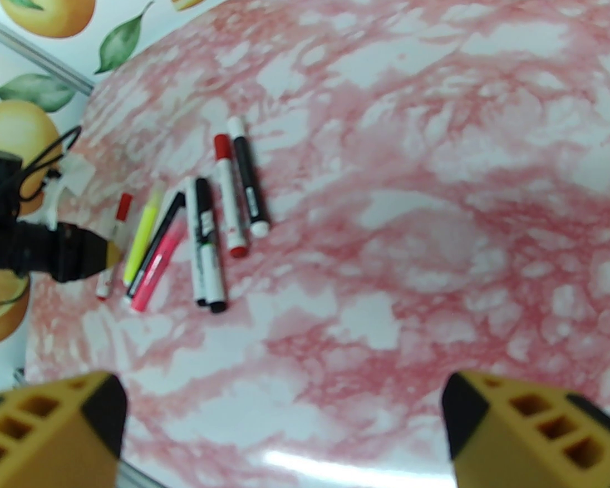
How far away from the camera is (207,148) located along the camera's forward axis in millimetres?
407

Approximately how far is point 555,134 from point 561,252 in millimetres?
89

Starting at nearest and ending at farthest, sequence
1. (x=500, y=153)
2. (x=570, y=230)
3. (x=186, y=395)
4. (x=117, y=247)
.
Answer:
1. (x=570, y=230)
2. (x=500, y=153)
3. (x=186, y=395)
4. (x=117, y=247)

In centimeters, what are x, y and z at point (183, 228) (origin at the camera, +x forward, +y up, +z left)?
(38.5, 1.5, 13.0)

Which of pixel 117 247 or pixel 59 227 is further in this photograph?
pixel 117 247

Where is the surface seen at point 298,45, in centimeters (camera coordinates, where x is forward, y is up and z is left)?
(38.1, 22.5, 0.6)

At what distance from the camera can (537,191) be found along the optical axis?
21.7 cm

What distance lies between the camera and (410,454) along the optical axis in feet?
0.701

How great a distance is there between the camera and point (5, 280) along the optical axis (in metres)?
0.604

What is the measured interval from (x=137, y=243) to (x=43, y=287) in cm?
34.8

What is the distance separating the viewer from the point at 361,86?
318 millimetres

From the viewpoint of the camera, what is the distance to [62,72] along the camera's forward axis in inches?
27.30

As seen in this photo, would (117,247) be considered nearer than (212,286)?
No

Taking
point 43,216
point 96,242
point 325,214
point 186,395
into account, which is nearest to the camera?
point 325,214

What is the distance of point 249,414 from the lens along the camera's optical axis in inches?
11.17

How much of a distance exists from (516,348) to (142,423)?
368 mm

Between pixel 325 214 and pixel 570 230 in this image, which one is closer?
pixel 570 230

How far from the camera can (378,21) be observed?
1.083 ft

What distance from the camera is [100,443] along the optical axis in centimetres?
7.4

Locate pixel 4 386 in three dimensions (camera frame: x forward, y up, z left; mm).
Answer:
(564, -342, 667)

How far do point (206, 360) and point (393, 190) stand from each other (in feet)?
0.726

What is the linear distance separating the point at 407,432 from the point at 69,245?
14.47 inches

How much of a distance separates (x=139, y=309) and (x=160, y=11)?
559 mm
